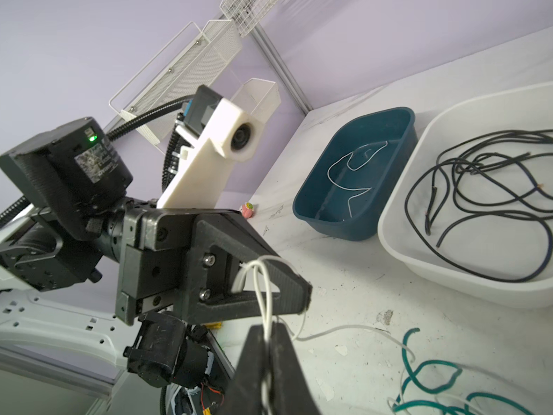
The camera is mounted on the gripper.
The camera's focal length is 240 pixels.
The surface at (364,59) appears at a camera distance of 64 cm.
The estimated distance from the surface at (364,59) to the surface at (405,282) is 58 cm.
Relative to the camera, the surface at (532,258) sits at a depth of 25 cm.
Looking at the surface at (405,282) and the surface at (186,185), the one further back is the surface at (405,282).
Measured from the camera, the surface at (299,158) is 70 cm away.
